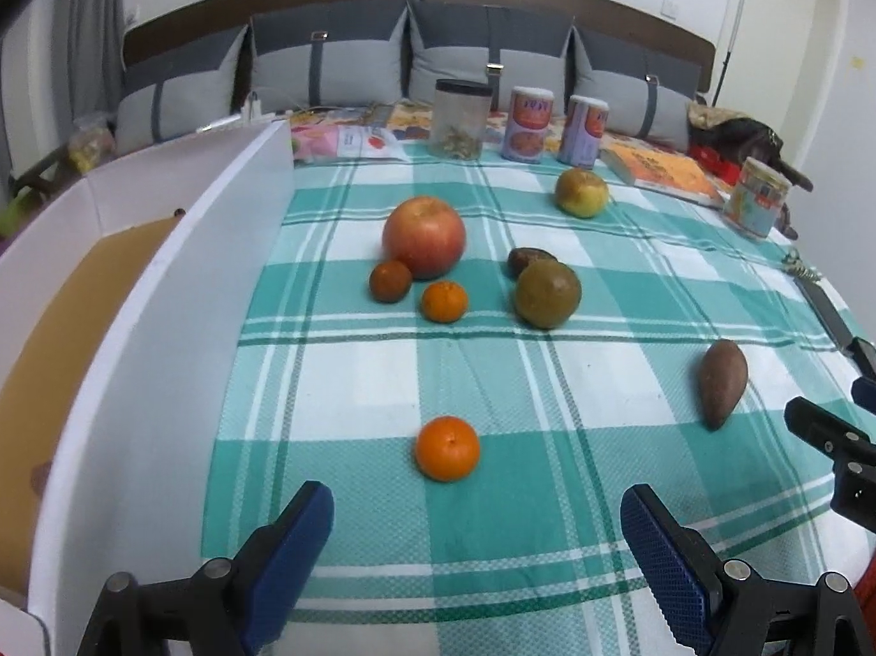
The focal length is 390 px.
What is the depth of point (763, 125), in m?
0.94
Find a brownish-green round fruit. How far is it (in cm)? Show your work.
Location: (549, 291)
Edge pixels: (526, 321), (566, 265)
Size in pixels = √((566 - 526)² + (321 - 265)²) = 69 px
Real size ≈ 4.9 cm
Depth = focal length × real size / size in pixels = 390 × 4.9 / 69 = 27.7 cm
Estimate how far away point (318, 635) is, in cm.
13.8
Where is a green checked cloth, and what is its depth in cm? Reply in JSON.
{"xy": [478, 619], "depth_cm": 15.3}
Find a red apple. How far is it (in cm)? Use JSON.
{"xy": [424, 231], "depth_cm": 27.5}
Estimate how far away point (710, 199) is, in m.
0.55
